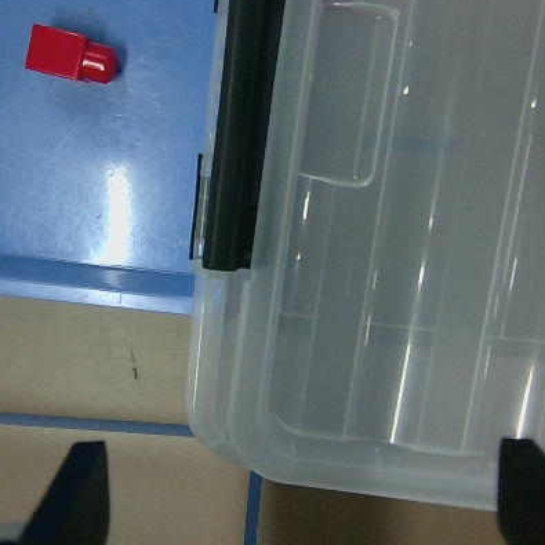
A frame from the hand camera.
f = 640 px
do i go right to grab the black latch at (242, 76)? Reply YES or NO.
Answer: NO
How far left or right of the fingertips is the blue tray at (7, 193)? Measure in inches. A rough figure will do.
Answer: 8 in left
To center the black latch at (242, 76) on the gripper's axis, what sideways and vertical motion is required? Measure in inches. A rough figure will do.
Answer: 1 in left, 4 in up
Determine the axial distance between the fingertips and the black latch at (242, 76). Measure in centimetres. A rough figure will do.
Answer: 15 cm
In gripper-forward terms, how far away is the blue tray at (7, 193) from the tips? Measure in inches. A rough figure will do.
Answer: 13 in
